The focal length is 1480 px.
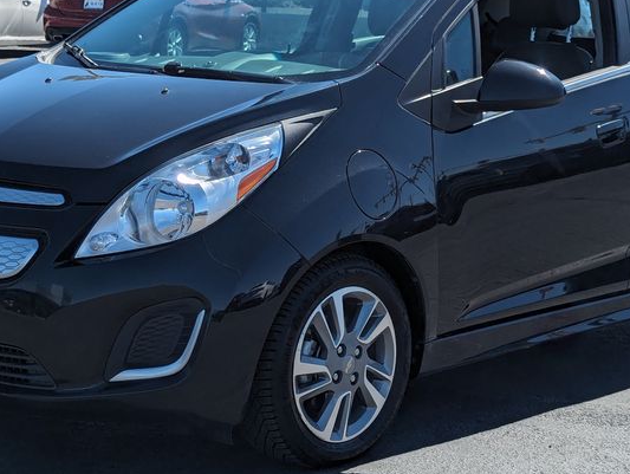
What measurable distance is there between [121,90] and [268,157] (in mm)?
688

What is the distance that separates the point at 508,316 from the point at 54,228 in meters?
1.75

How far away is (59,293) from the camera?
4.09m

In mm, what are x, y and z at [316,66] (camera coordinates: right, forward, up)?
(4, 4876, 564)

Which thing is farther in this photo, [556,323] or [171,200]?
[556,323]

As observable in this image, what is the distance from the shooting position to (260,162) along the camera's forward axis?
4.32 metres

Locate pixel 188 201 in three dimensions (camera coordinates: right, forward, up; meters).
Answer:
(-0.36, 4.19, 0.10)

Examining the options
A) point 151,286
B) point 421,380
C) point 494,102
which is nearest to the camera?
point 151,286

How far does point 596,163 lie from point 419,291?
1013mm

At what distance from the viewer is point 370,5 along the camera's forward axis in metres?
5.11

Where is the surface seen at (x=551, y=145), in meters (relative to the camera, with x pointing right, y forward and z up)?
(0.83, 5.15, 0.32)

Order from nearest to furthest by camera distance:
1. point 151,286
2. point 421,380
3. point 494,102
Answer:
point 151,286 → point 494,102 → point 421,380

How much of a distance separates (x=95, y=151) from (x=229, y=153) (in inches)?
15.4

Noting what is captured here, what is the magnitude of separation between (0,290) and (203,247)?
581 millimetres

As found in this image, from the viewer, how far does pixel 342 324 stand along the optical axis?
4507mm

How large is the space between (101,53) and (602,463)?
2.30m

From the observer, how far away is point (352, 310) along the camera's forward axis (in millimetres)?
4583

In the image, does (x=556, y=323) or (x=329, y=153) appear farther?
(x=556, y=323)

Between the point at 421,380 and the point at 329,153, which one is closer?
the point at 329,153

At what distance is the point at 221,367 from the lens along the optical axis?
4.20m

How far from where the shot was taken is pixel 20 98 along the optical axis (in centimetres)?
479

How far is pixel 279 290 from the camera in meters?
4.25

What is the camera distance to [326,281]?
440 centimetres
